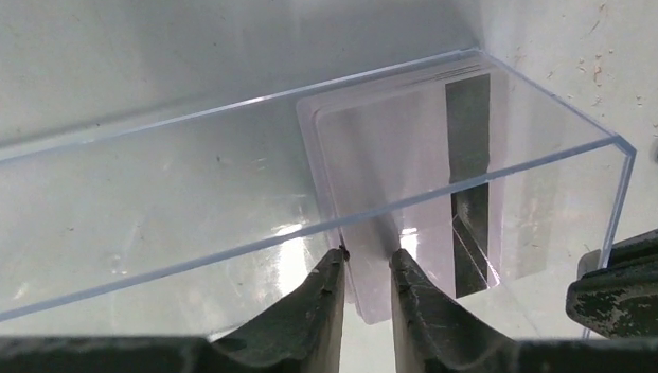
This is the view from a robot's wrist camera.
Is the surface at (430, 289) more distant from the camera than 200 mm?
Answer: No.
Can you estimate how far the surface at (150, 106) is from the surface at (430, 289)? Reply in plain English.
Answer: Around 87 mm, point to point.
So how far is the surface at (338, 99) from the surface at (408, 153)? Reply in plain English.
Answer: roughly 25 mm
Determine whether the surface at (150, 106) is positioned at a distance of less than 200 mm from the camera.
Answer: Yes.
Work out how far the surface at (338, 99) is from the camera's viewpoint. Reply in plain English.
Answer: It's about 127 mm away.
